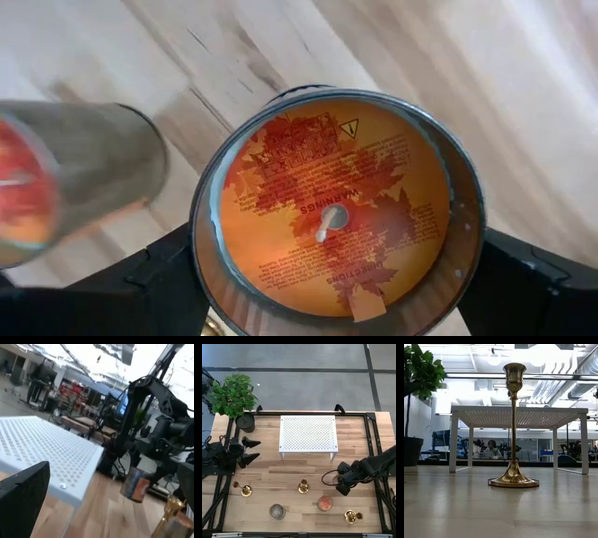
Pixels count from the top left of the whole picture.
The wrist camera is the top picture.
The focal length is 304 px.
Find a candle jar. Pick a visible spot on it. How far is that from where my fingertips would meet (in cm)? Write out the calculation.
Where the fingertips would meet: pixel (334, 220), depth: about 10.9 cm
Candle jar: pixel (338, 224), depth: about 9.0 cm
Forward = object depth - fingertip depth = 9.0 - 10.9 = -1.9 cm
Right of the fingertips: about -0.1 cm
Down from the fingertips: about -0.2 cm
Distance = sqrt(forward^2 + right^2 + down^2) = sqrt((-1.9)^2 + (-0.1)^2 + (-0.2)^2) = 1.9 cm
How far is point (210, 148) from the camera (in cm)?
21.1
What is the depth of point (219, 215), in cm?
8.8
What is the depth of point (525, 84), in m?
0.184
